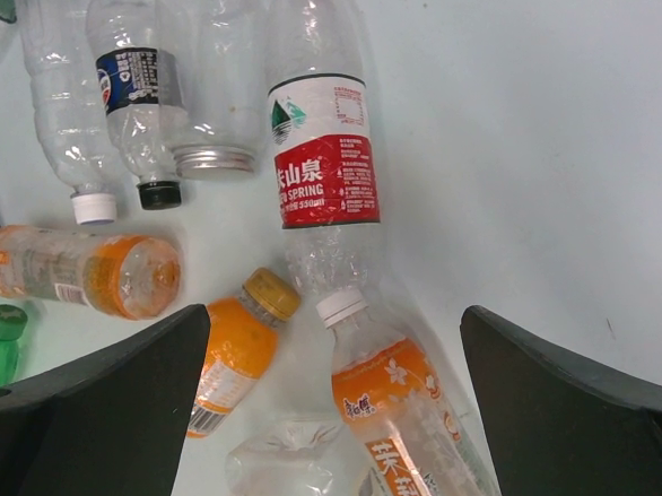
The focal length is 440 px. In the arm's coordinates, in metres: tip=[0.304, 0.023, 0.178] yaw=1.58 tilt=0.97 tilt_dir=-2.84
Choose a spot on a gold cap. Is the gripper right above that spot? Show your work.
Gold cap: pixel (266, 287)
Going straight down, the gripper lands at: (427, 294)
Gap right in the picture ≈ -0.099 m
Gap up in the picture ≈ 0.005 m
Picture right, in the arm's axes = (cos(yaw), sin(yaw)) = (cos(1.58), sin(1.58)) = (-0.009, 1.000)
Picture up, in the arm's axes = (-sin(yaw), cos(yaw)) = (-1.000, -0.009)
Move = gap right × picture right + gap up × picture up = -0.099 × (-0.009, 1.000) + 0.005 × (-1.000, -0.009) = (-0.004, -0.099) m
Target = tip + move = (0.304, 0.023) + (-0.004, -0.099) = (0.300, -0.076) m
Distance to move = √((-0.004)² + (-0.099)²) = 0.099 m
Lined up (within 0.02 m)? 0.099 ≥ 0.02, so no
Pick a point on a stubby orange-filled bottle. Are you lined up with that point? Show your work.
Stubby orange-filled bottle: pixel (245, 321)
Going straight down, the gripper lands at: (427, 294)
Gap right in the picture ≈ -0.109 m
Gap up in the picture ≈ -0.017 m
Picture right, in the arm's axes = (cos(yaw), sin(yaw)) = (cos(1.58), sin(1.58)) = (-0.009, 1.000)
Picture up, in the arm's axes = (-sin(yaw), cos(yaw)) = (-1.000, -0.009)
Move = gap right × picture right + gap up × picture up = -0.109 × (-0.009, 1.000) + (-0.017) × (-1.000, -0.009) = (0.018, -0.109) m
Target = tip + move = (0.304, 0.023) + (0.018, -0.109) = (0.322, -0.086) m
Distance to move = √(0.018² + (-0.109)²) = 0.110 m
Lined up (within 0.02 m)? 0.110 ≥ 0.02, so no
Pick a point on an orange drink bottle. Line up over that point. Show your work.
Orange drink bottle: pixel (436, 481)
Going straight down, the gripper lands at: (427, 294)
Gap right in the picture ≈ 0.015 m
Gap up in the picture ≈ -0.099 m
Picture right, in the arm's axes = (cos(yaw), sin(yaw)) = (cos(1.58), sin(1.58)) = (-0.009, 1.000)
Picture up, in the arm's axes = (-sin(yaw), cos(yaw)) = (-1.000, -0.009)
Move = gap right × picture right + gap up × picture up = 0.015 × (-0.009, 1.000) + (-0.099) × (-1.000, -0.009) = (0.099, 0.016) m
Target = tip + move = (0.304, 0.023) + (0.099, 0.016) = (0.403, 0.039) m
Distance to move = √(0.099² + 0.016²) = 0.100 m
Lined up before moving (within 0.02 m)? 0.100 ≥ 0.02, so no
